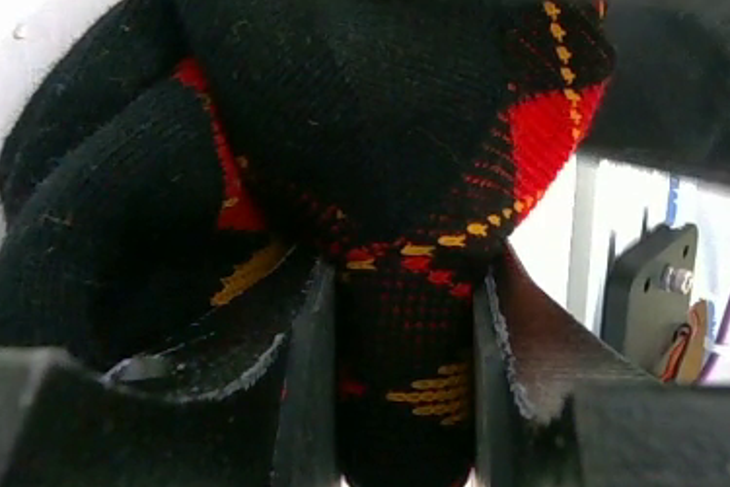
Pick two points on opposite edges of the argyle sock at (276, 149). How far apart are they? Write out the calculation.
True size ≈ 6.6 cm
Edges: (62, 58), (503, 245)
Apparent size = √((503 − 62)² + (245 − 58)²) = 479 px
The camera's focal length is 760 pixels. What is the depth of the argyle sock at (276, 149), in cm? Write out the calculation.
Distance from the camera = focal length × true size ÷ apparent size = 760 × 6.6 ÷ 479 = 10.5 cm
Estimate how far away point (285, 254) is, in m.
0.114
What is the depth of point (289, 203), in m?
0.106
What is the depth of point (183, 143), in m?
0.100
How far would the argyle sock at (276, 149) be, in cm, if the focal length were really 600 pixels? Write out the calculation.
Distance from the camera = focal length × true size ÷ apparent size = 600 × 6.6 ÷ 479 = 8.3 cm
